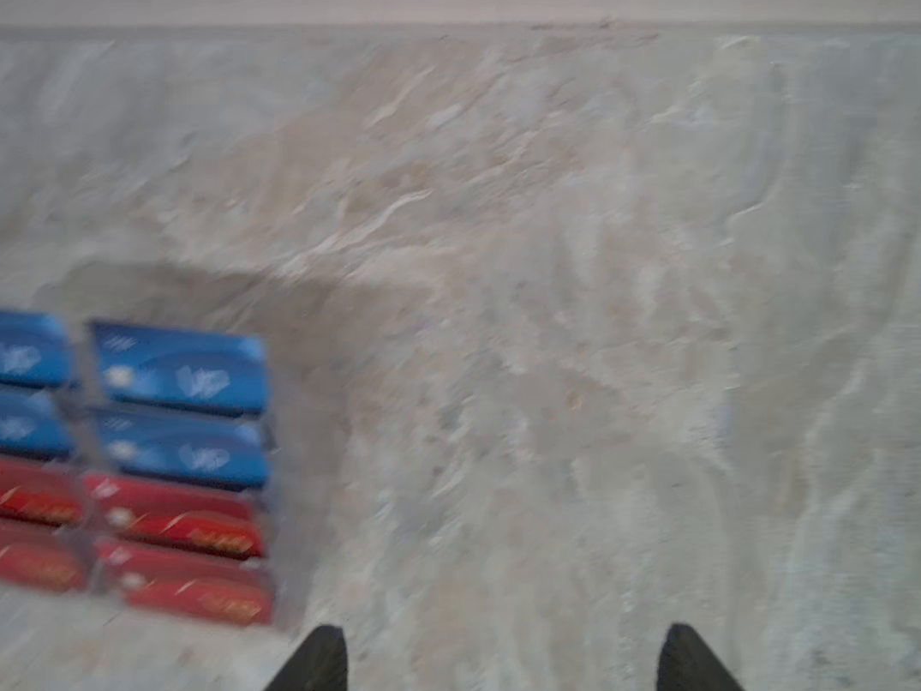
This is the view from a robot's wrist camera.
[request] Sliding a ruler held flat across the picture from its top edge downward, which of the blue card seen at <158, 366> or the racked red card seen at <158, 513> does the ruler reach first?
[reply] the blue card
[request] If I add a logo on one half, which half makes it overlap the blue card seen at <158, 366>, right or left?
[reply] left
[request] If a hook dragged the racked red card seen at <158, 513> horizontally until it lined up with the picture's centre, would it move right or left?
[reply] right
